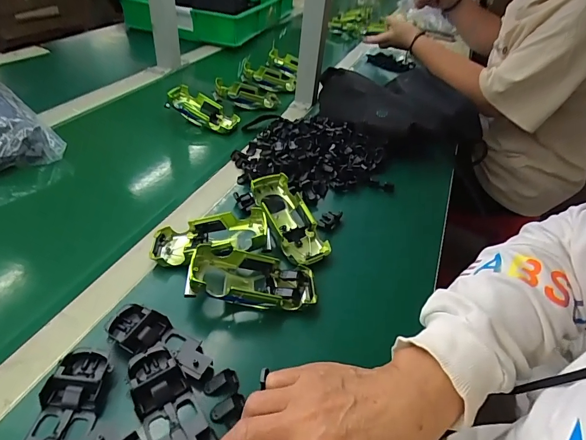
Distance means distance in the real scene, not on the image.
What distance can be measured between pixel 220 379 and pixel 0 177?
18.18 inches

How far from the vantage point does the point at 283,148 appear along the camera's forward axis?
58.2 centimetres

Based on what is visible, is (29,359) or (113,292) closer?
(29,359)

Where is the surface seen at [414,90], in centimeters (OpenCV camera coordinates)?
(24.7, -26.3, 75.8)

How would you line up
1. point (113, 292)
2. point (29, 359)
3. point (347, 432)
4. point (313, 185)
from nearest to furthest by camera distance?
point (347, 432) < point (29, 359) < point (113, 292) < point (313, 185)

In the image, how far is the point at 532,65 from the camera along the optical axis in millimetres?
793

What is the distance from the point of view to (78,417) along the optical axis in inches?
11.62

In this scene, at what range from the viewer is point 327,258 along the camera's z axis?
450 millimetres

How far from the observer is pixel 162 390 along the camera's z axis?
0.31 metres

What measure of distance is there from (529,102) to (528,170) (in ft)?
0.71

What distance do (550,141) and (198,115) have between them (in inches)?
33.08

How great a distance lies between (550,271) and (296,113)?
59.7cm

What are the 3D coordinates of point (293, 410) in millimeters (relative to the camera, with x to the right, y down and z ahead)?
(0, 129, 253)

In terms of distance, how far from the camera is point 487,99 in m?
0.86

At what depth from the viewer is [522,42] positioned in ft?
2.68

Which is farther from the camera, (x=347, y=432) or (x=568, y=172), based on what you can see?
(x=568, y=172)

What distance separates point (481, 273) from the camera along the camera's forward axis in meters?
0.33

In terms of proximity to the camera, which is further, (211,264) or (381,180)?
(381,180)

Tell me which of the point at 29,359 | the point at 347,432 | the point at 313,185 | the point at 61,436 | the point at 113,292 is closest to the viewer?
the point at 347,432

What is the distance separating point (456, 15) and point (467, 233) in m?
0.67

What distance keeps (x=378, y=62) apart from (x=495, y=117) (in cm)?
38.7

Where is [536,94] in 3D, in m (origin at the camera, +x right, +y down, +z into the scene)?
(0.519, -0.267, 0.797)

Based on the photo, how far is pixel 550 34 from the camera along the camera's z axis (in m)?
0.78
